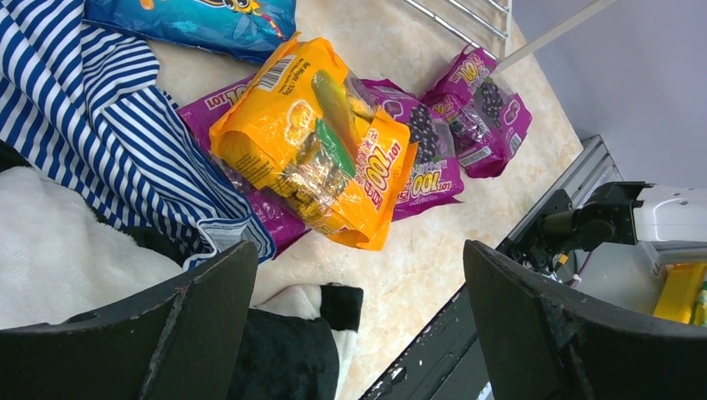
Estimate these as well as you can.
Question: Pushed sideways the long way to the frame's border, which border does the purple candy bag near (469, 96) hit, left or right?
Answer: left

Question: Would the purple candy bag near (469, 96) sit on the left once the photo is rotated through 180 degrees?
Answer: yes

Question: If this photo were printed across a two-page spread, which page would the blue-and-white striped cloth near (92, 124) be on, left or right?
Answer: left

